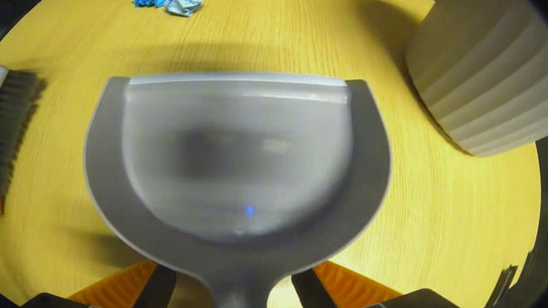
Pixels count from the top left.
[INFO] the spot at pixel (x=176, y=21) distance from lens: 21.4 centimeters.
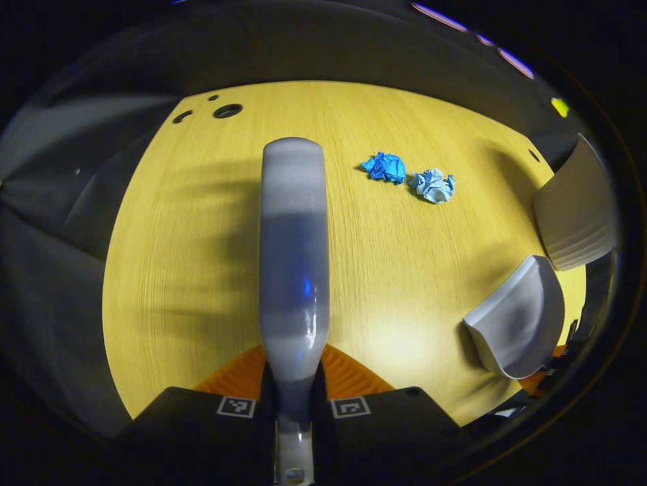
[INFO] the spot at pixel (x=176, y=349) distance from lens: 14.5 centimeters.
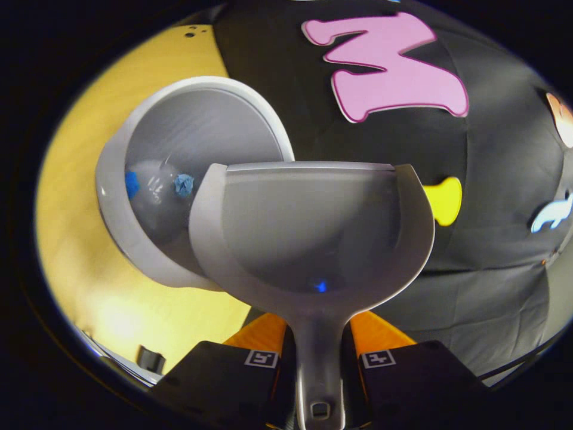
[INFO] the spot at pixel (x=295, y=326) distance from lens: 9.6 centimeters.
